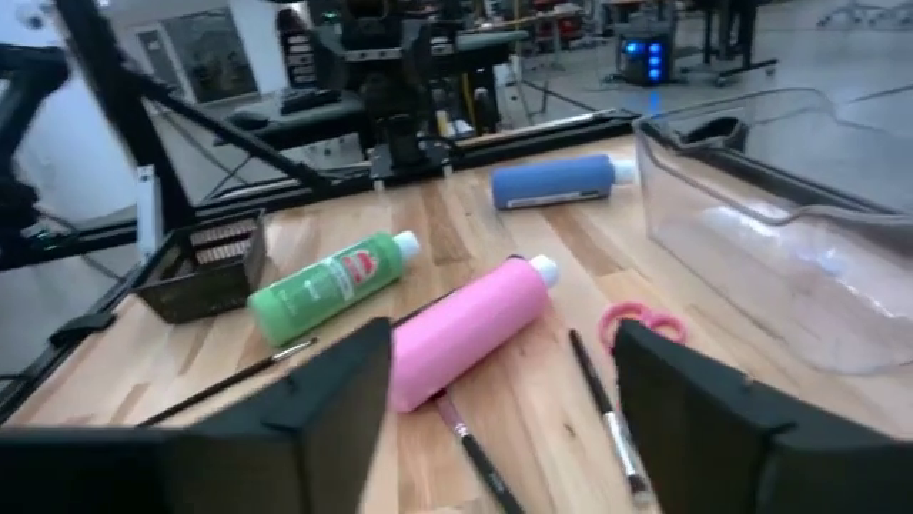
If the green bottle at x=303, y=300 were nudged slightly to the left from the camera's view, would the green bottle at x=303, y=300 and the black handle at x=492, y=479 end up further apart or closer together?
Answer: further apart
Scanning the photo bottom row first and moving up, which gets encountered later, the black handle or the green bottle at x=303, y=300?
Answer: the green bottle
If a robot used the green bottle at x=303, y=300's position as its estimate of where the black handle is, which way would that estimate be off in the image, right or left?
Answer: left
Is the sign of range_to(the black handle) minus range_to(the green bottle at x=303, y=300) positive or negative?
Answer: negative
To slide the black basket at x=197, y=280 toward the centre of the photo, which side of it should I push, left or right?
Answer: left
